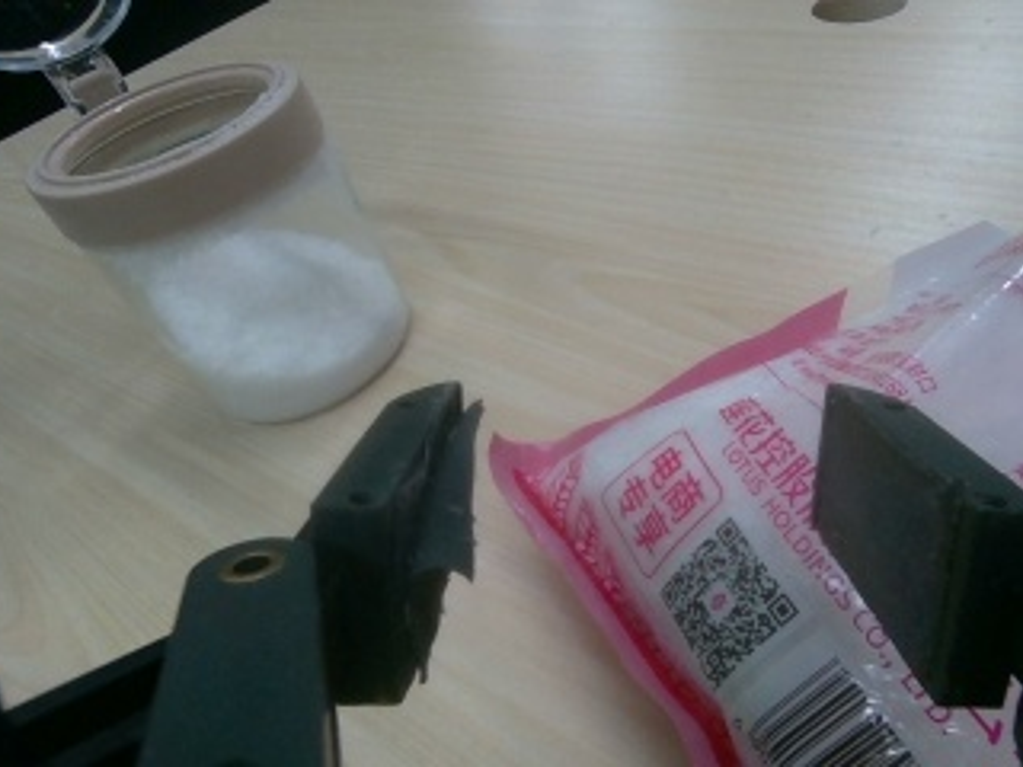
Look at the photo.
Compared with the left side of the image, does the right side show less or more of the plastic bag at (704, 551)?
Answer: more
For a narrow frame that holds only half the photo, left or right, which half should go in so the part of the plastic bag at (704, 551) is excluded?
Answer: left
If the right half of the photo were blacked out, could you still see the jar?
Answer: yes
